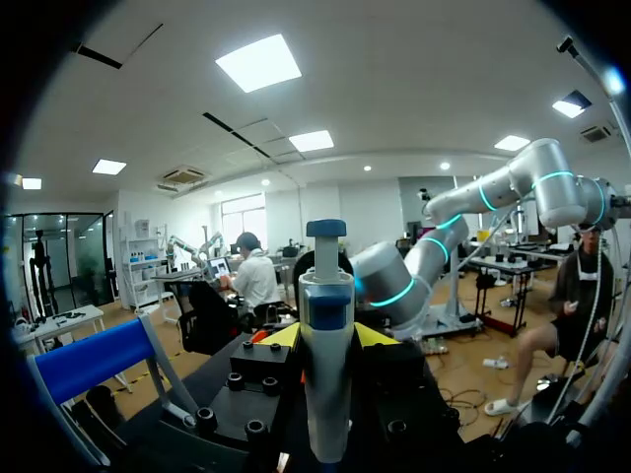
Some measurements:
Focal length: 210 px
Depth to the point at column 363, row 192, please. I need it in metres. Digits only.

5.148

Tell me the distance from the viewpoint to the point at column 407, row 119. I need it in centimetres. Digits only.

232.5

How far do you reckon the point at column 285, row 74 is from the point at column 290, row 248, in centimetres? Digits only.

243.5

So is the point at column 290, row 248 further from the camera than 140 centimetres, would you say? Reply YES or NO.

YES

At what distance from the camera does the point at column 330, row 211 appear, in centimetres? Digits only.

524.0

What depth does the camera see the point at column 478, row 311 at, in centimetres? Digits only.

213.0

